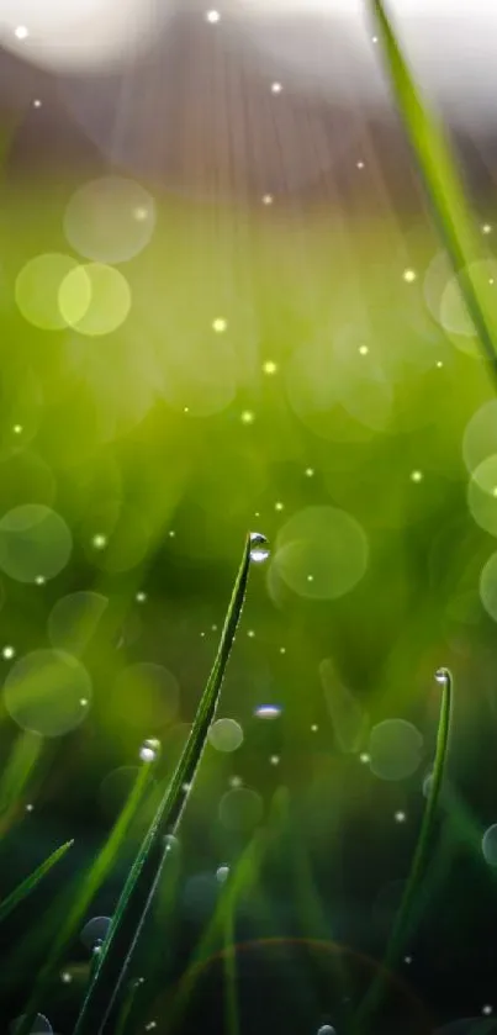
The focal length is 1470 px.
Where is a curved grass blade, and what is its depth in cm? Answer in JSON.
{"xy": [418, 854], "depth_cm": 17.9}
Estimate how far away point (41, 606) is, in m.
0.27
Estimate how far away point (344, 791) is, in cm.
23.2
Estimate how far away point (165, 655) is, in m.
0.26
